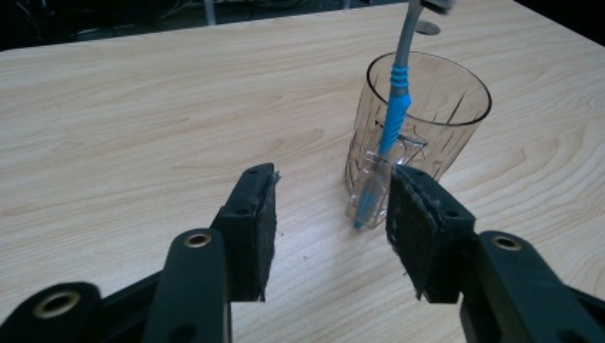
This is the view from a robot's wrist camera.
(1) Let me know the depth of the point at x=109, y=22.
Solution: 1.521 meters.
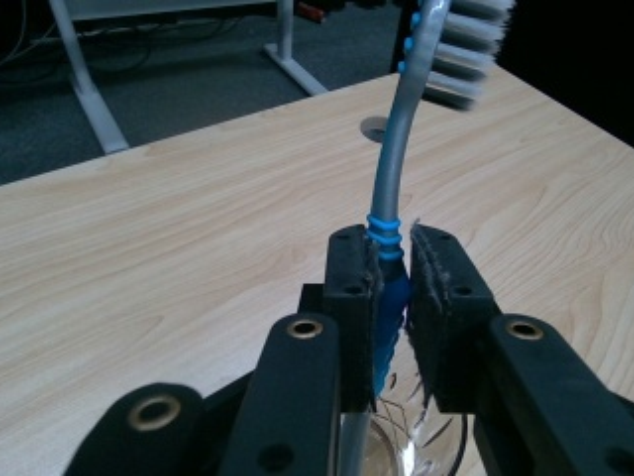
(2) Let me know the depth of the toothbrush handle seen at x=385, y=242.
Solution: 0.097 meters.
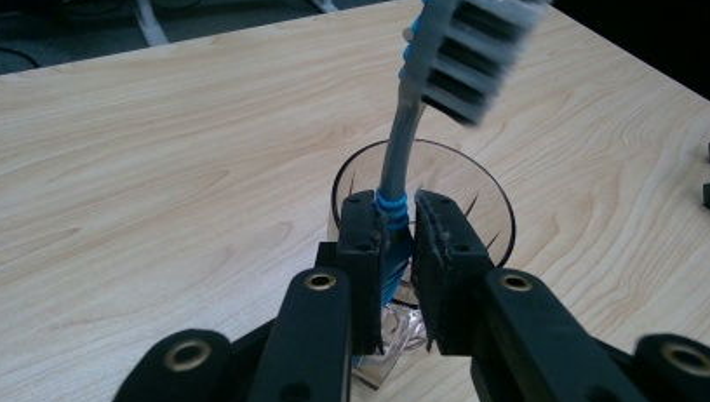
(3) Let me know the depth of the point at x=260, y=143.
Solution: 0.301 meters.
